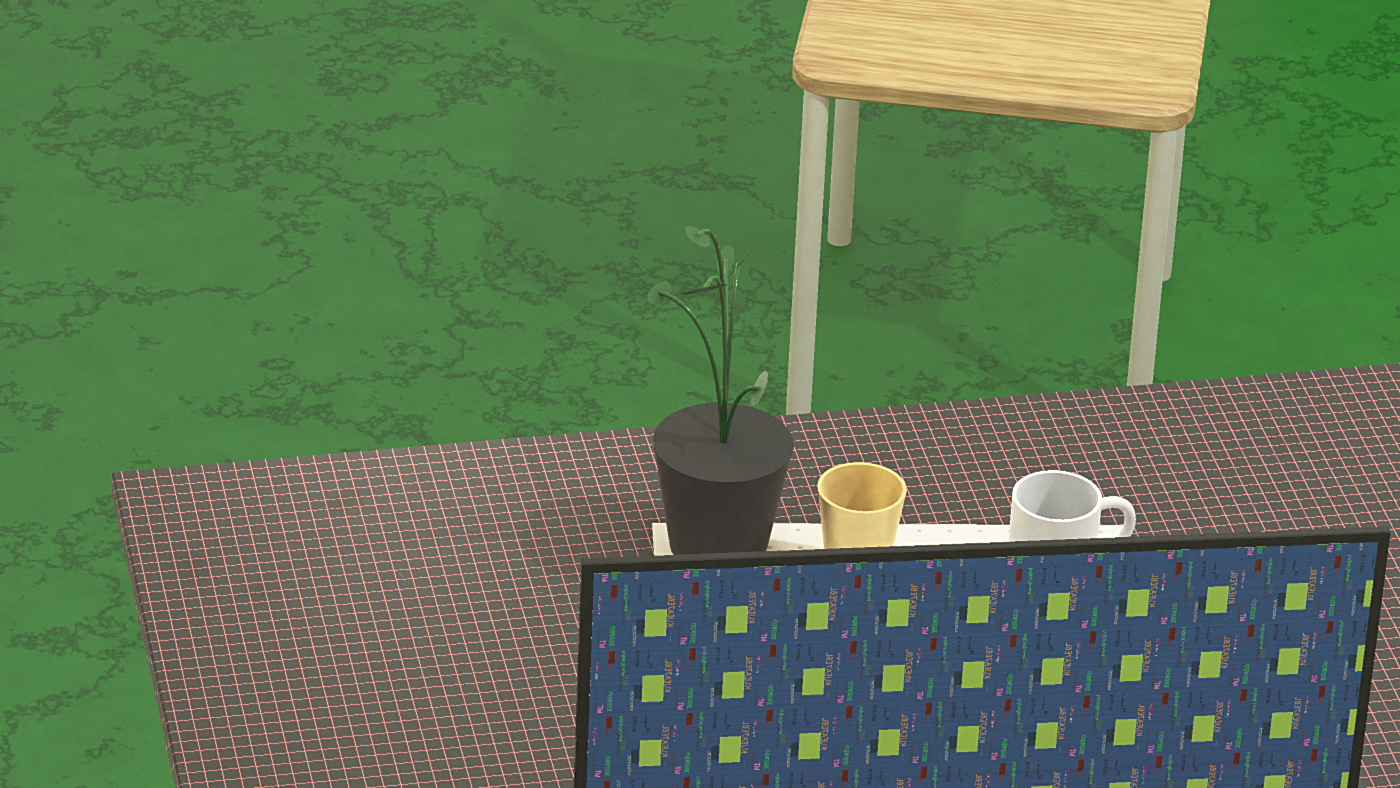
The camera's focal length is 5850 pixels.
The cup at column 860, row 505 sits 5.17 m from the camera.
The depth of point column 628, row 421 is 6.59 m.
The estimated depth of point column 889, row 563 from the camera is 4.37 m.
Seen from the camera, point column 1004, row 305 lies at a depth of 6.82 m.
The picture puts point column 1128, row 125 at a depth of 6.32 m.
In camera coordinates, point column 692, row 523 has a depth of 5.13 m.
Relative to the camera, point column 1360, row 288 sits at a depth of 6.88 m.
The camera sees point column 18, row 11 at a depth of 7.29 m.
